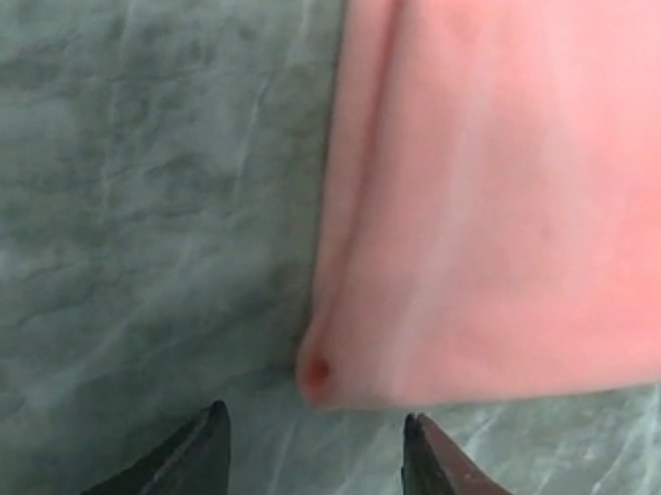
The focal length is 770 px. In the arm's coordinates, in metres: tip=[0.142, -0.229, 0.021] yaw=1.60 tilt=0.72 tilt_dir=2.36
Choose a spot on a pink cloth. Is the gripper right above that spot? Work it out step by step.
Pink cloth: at (656, 126)
Going straight down, the gripper lands at: (284, 402)
Offset right in the image ≈ 0.091 m
Offset up in the image ≈ 0.050 m
Image right, in the arm's axes = (cos(yaw), sin(yaw)) = (cos(1.60), sin(1.60)) = (-0.029, 1.000)
Image up, in the arm's axes = (-sin(yaw), cos(yaw)) = (-1.000, -0.029)
Move = offset right · image right + offset up · image up = 0.091 · (-0.029, 1.000) + 0.050 · (-1.000, -0.029) = (-0.053, 0.090) m
Goal = tip + move = (0.142, -0.229) + (-0.053, 0.090) = (0.089, -0.139) m
Length of the move = √((-0.053)² + 0.090²) = 0.104 m
Lined up (within 0.02 m)? 0.104 ≥ 0.02, so no
